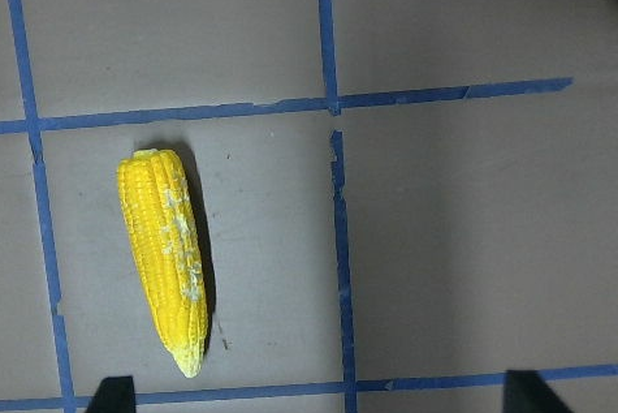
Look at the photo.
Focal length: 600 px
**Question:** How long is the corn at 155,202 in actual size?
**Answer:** Around 0.186 m, longest side.

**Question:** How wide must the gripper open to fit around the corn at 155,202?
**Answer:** Close to 0.046 m.

